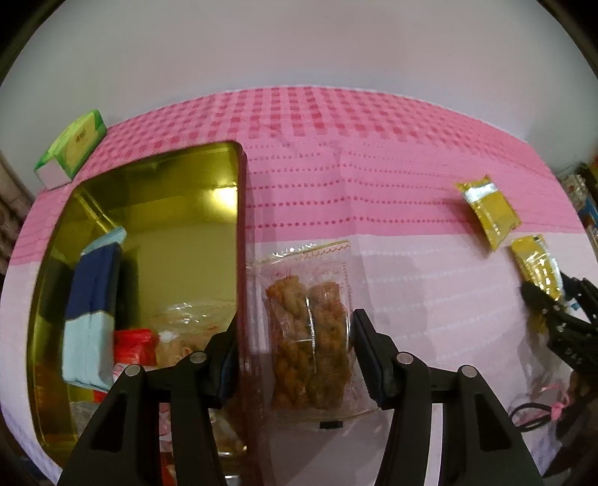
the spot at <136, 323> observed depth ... 124 millimetres
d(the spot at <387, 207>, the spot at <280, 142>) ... 125 millimetres
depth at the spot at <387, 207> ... 177 millimetres
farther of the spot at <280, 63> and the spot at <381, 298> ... The spot at <280, 63>
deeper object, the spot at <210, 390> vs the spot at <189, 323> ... The spot at <189, 323>
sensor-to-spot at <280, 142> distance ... 216 millimetres
